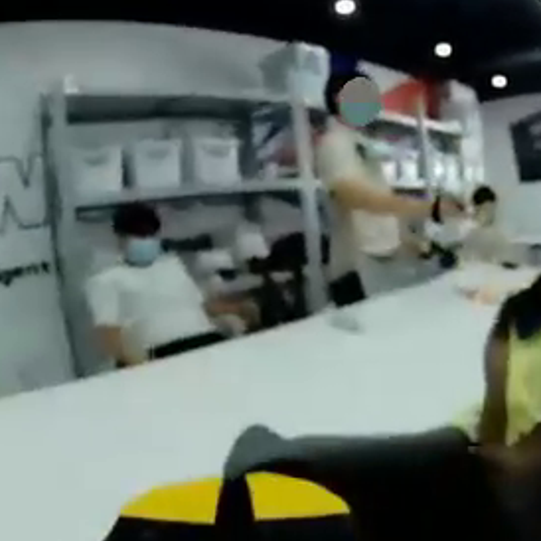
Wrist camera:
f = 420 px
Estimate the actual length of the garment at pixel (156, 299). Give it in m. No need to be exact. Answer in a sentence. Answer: Lengthwise, the garment at pixel (156, 299) comes in at around 0.5m.
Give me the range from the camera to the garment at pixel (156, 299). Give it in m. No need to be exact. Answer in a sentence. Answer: The camera is separated from the garment at pixel (156, 299) by 1.8m.
